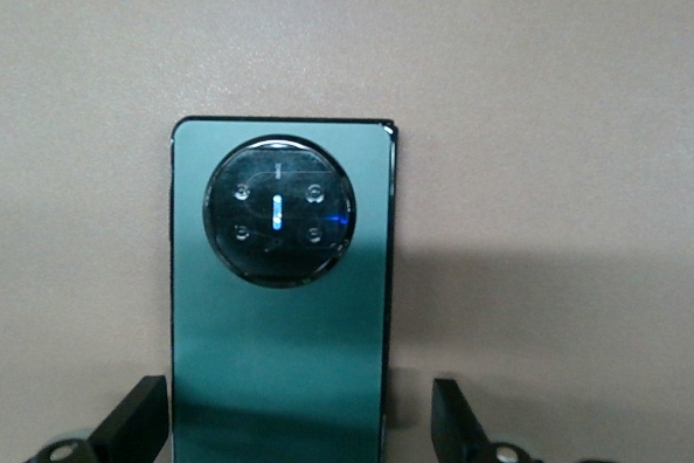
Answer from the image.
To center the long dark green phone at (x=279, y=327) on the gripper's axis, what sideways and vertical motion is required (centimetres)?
left 0.6 and up 2.9
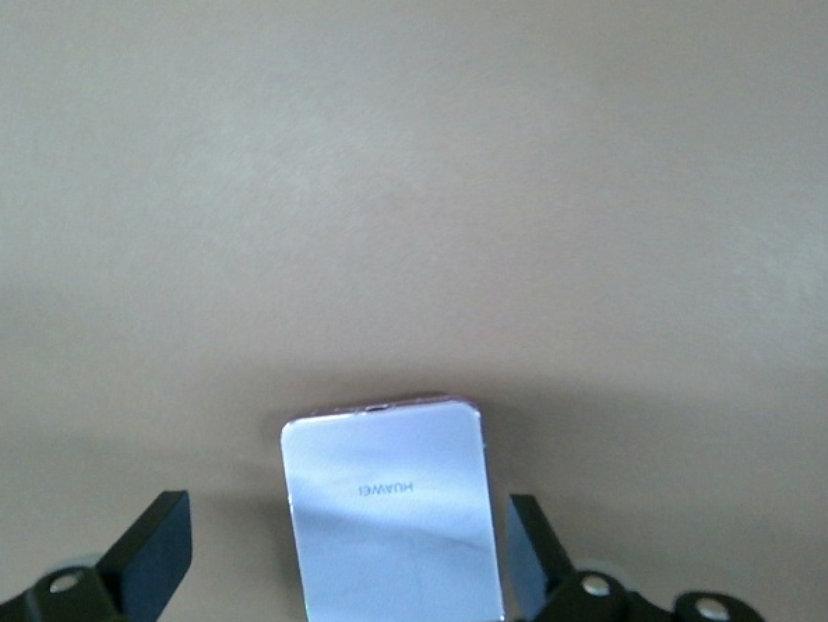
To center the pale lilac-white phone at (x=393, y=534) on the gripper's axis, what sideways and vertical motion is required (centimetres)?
right 1.2 and down 1.8
